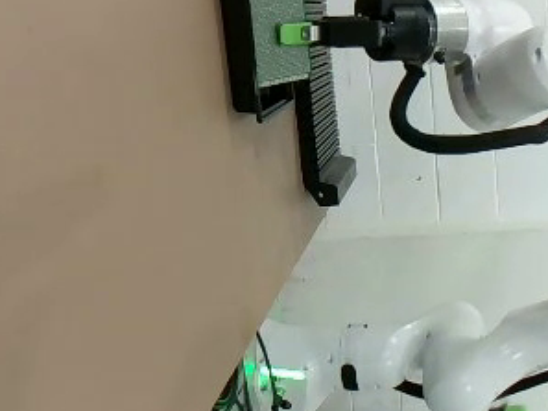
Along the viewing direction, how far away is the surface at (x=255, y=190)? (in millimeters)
Somewhere near 716 mm.

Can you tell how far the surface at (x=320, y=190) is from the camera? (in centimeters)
Looks like 92.9 cm.

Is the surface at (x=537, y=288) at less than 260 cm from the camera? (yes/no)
Yes.

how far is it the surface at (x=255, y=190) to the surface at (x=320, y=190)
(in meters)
roughly 0.229 m

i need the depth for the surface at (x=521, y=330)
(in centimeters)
Estimated at 94.9 cm.

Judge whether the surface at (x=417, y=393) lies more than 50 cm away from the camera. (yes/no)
Yes.

